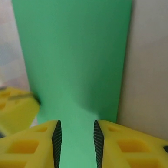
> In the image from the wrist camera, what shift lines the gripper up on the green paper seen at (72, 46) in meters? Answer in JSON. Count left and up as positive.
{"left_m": 0.003, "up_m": 0.039}
